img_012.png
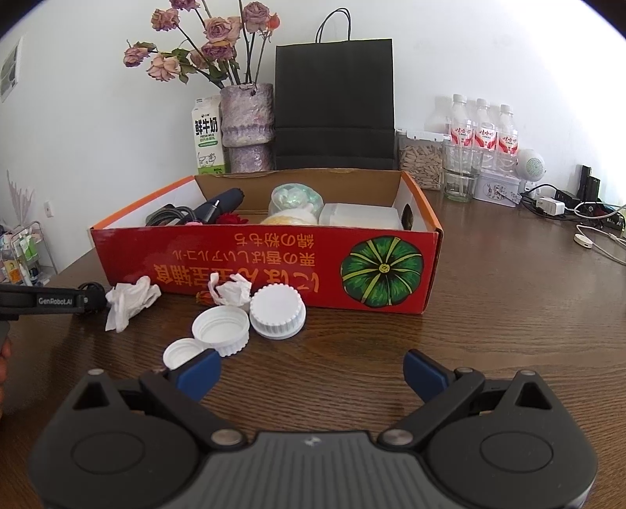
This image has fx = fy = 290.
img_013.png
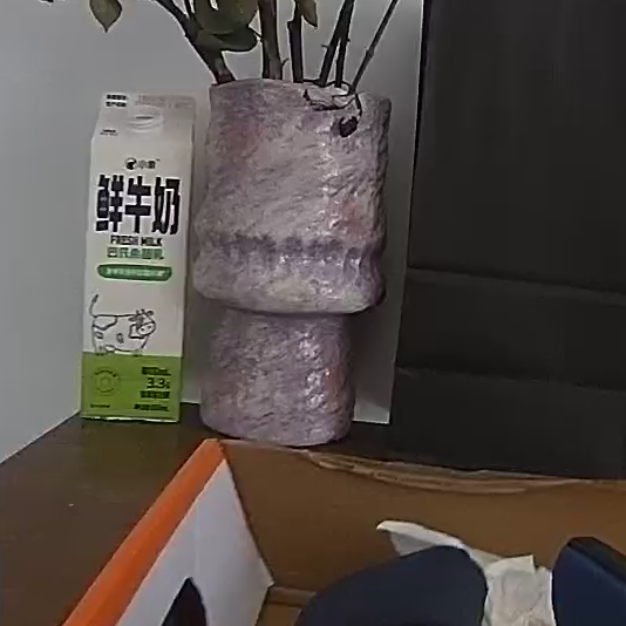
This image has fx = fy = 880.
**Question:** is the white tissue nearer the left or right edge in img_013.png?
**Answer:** right

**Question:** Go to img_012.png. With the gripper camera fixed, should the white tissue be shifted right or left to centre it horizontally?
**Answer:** right

